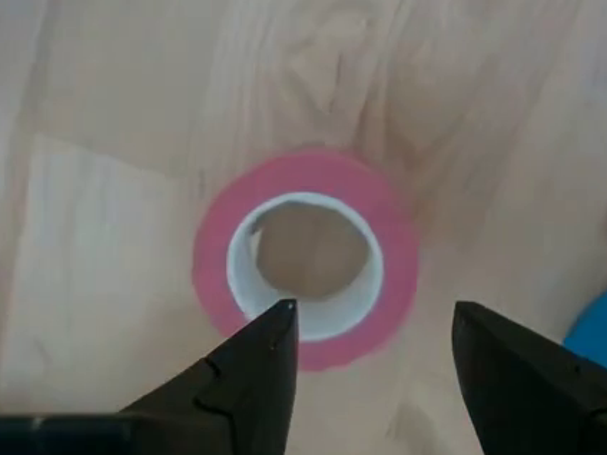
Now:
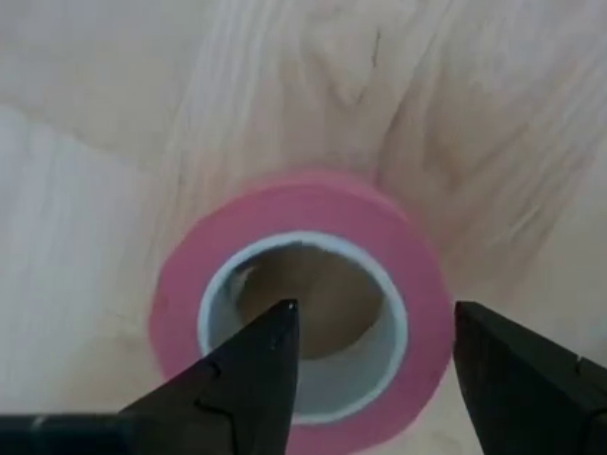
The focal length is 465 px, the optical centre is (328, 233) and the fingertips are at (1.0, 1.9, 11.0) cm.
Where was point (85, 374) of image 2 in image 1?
[150, 331]
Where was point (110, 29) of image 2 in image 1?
[141, 76]
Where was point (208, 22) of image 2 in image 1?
[211, 62]
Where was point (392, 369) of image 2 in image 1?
[376, 295]
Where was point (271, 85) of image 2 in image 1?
[263, 104]
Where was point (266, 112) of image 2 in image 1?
[261, 123]
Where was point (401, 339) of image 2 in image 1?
[379, 272]
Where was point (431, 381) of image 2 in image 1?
[405, 304]
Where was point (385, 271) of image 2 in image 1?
[365, 221]
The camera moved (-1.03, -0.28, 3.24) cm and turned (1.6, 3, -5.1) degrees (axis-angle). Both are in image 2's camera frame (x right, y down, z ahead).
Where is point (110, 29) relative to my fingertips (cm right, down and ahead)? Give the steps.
Match in image 1: (141, 76)
Lens distortion: small
With the camera's turn undone = (141, 76) rotated by (-1.6, -3, 5.1) degrees = (129, 70)
Parallax in y = 70 - 29 = 41 px
Pixels from centre = 70 - 233 = -163 px
Depth = (focal length · move down - pixels from centre · move ahead) / parallax = (465 · (-0.28) - (-163) · 3.24) / 41 = (-130.2 - (-528.12)) / 41 = 397.92 / 41 = 9.7 cm
Right of the camera = (x - centre x) · depth / focal length = (110 - 328) · 9.7 / 465 = -4.5 cm
Down from the camera = (y - centre y) · depth / focal length = (29 - 233) · 9.7 / 465 = -4.3 cm
Offset = (right, down, depth) - fingertips = (-4.5, -4.3, 9.7) - (1.0, 1.9, 11.0) = (-5.5, -6.2, -1.3) cm
Is that point where the fingertips would close? no
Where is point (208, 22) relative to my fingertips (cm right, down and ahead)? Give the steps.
Match in image 1: (211, 62)
Lens distortion: small
With the camera's turn undone = (211, 62) rotated by (-1.6, -3, 5.1) degrees = (201, 64)
Parallax in y = 64 - 22 = 42 px
Pixels from centre = 64 - 233 = -169 px
Depth = (focal length · move down - pixels from centre · move ahead) / parallax = (465 · (-0.28) - (-169) · 3.24) / 42 = (-130.2 - (-547.56)) / 42 = 417.36 / 42 = 9.9 cm
Right of the camera = (x - centre x) · depth / focal length = (208 - 328) · 9.9 / 465 = -2.6 cm
Down from the camera = (y - centre y) · depth / focal length = (22 - 233) · 9.9 / 465 = -4.5 cm
Offset = (right, down, depth) - fingertips = (-2.6, -4.5, 9.9) - (1.0, 1.9, 11.0) = (-3.6, -6.4, -1.1) cm
Is that point where the fingertips would close? no
